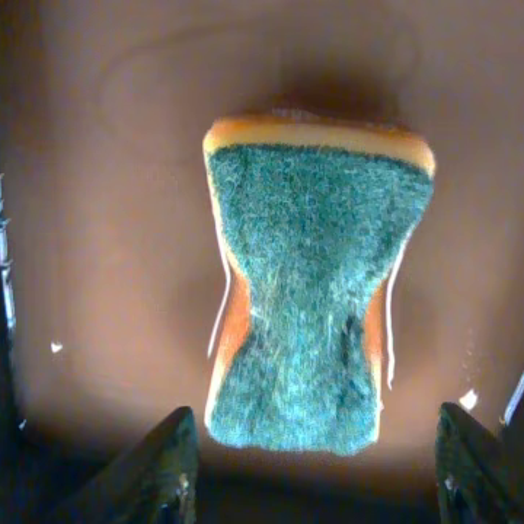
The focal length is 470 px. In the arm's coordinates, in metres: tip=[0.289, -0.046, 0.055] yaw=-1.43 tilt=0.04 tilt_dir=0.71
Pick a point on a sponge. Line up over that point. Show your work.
Sponge: at (320, 182)
Going straight down, the gripper lands at: (318, 341)
Gap right in the image ≈ 0.000 m
Gap up in the image ≈ 0.043 m
Image right, in the arm's axes = (cos(yaw), sin(yaw)) = (cos(-1.43), sin(-1.43)) = (0.140, -0.990)
Image up, in the arm's axes = (-sin(yaw), cos(yaw)) = (0.990, 0.140)
Move = gap right × image right + gap up × image up = 0.000 × (0.140, -0.990) + 0.043 × (0.990, 0.140) = (0.043, 0.006) m
New position = tip + move = (0.289, -0.046) + (0.043, 0.006) = (0.332, -0.040) m
Length of the move = √(0.043² + 0.006²) = 0.043 m
Lined up before the move (within 0.02 m)? 0.043 ≥ 0.02, so no
